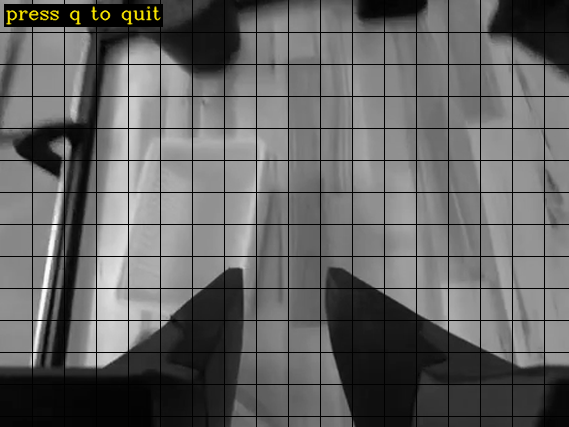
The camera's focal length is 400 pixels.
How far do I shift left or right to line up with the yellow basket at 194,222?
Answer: left: 2.7 inches
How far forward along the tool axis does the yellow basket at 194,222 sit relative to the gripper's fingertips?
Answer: approximately 10.9 inches
